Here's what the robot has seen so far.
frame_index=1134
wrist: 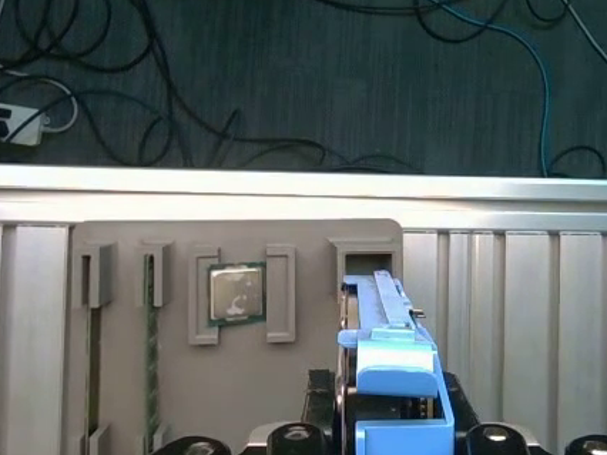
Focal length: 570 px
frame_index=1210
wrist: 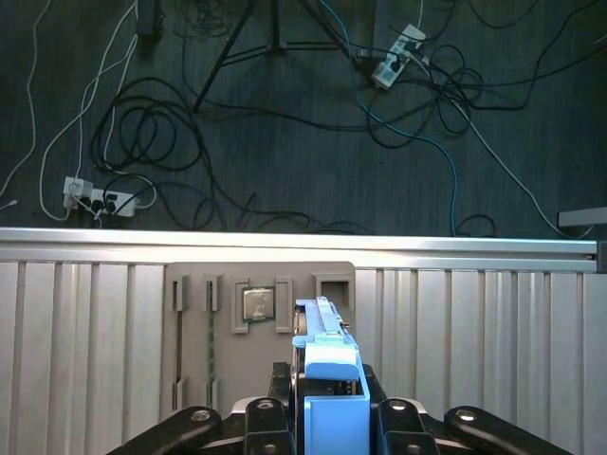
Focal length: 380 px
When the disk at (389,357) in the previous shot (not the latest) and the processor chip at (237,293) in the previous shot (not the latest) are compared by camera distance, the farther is the processor chip.
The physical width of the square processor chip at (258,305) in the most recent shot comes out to 3.3 centimetres.
